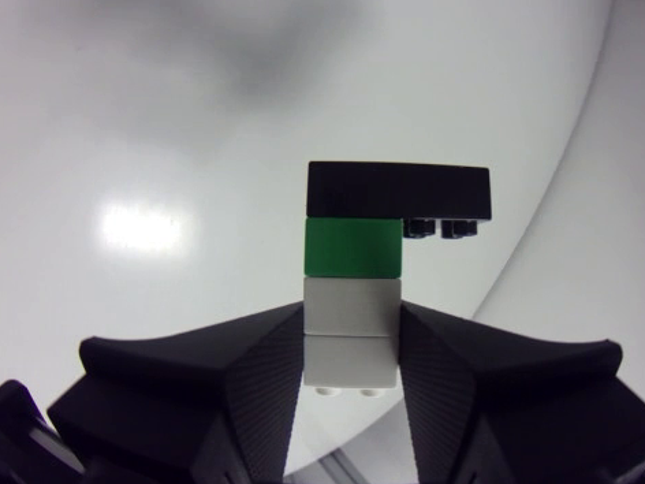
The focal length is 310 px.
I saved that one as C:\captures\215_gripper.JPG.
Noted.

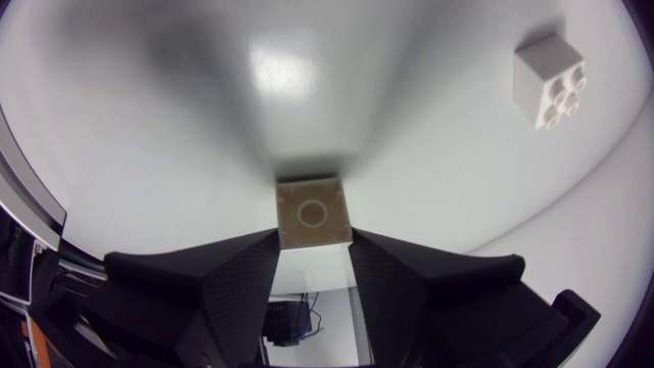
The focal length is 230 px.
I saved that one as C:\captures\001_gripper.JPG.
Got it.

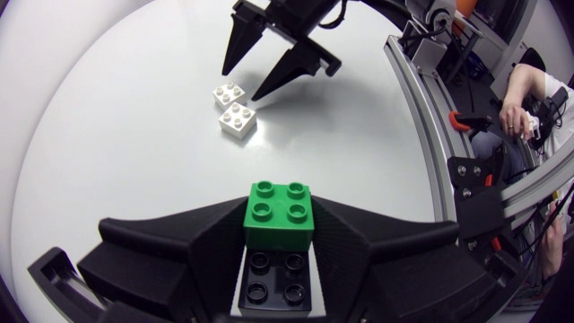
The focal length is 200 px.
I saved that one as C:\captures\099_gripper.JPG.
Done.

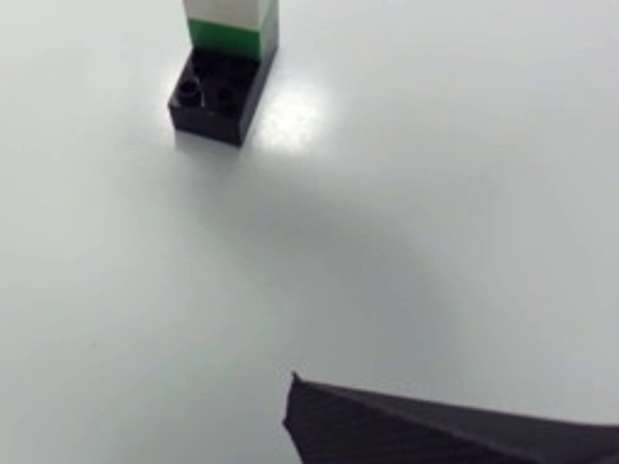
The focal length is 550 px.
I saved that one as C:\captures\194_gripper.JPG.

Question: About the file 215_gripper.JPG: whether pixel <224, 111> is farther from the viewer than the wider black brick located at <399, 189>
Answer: Yep.

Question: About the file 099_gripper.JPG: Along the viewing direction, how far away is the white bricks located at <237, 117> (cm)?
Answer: Maybe 22 cm.

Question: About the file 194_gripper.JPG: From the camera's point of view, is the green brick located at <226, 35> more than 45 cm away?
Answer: Nope.

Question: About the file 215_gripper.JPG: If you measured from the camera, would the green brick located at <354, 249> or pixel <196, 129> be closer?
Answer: The green brick located at <354, 249>.

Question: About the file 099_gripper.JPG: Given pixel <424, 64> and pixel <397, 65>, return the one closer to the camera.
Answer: Pixel <424, 64> sits closer.

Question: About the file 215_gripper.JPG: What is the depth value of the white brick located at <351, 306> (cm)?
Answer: I'd estimate 10 cm.

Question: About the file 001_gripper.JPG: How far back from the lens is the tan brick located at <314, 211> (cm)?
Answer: About 10 cm from the camera.

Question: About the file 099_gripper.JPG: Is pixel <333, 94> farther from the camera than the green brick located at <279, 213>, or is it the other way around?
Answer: Pixel <333, 94> is the farther one.

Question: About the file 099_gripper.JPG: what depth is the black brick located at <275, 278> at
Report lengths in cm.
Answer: Maybe 8 cm.

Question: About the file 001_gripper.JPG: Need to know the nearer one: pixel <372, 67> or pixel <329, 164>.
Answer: Pixel <372, 67> is nearer.

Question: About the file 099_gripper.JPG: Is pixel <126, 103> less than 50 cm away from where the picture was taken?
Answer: Yep.

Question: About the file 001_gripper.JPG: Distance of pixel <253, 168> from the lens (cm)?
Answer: Estimated at 10 cm.

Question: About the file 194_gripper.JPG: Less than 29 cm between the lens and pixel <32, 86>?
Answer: Yep.

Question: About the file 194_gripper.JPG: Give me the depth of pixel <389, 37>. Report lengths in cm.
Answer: Maybe 27 cm.

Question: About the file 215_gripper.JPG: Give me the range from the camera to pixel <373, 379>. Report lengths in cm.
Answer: Somewhere near 10 cm.

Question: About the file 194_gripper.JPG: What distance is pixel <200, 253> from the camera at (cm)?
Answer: 21 cm from the camera.

